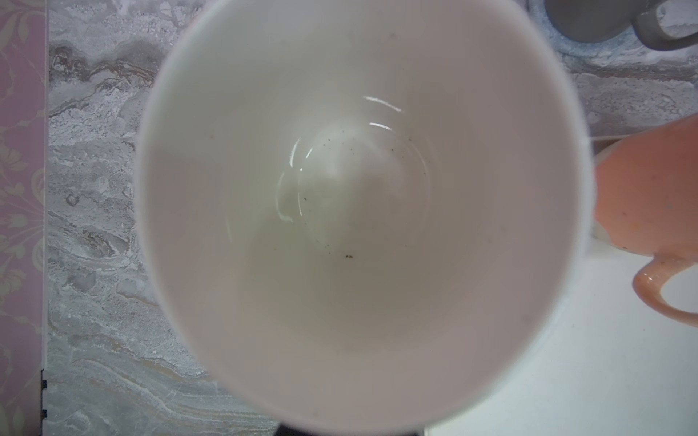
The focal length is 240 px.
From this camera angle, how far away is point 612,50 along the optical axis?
21.6 cm

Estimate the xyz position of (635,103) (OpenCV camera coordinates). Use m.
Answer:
(0.257, -0.092, 0.217)

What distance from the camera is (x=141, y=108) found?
25.3 cm

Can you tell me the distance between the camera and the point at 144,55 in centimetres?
25.4

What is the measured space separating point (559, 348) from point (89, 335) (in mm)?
447

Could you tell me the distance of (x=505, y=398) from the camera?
0.701ft

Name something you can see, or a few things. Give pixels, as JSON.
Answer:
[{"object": "lavender mug", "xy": [359, 210]}]

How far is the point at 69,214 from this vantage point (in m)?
0.255

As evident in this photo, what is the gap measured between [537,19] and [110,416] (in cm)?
54.1

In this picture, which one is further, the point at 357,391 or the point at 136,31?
the point at 136,31

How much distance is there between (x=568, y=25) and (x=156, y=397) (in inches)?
19.62

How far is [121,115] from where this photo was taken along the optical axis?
0.833ft

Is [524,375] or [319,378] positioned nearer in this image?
[319,378]

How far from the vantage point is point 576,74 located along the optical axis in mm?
222

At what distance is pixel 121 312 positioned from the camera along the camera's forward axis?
247 mm

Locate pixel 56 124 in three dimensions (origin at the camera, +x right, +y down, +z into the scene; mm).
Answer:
(-307, -89, 259)

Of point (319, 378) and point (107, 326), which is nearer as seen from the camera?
point (319, 378)
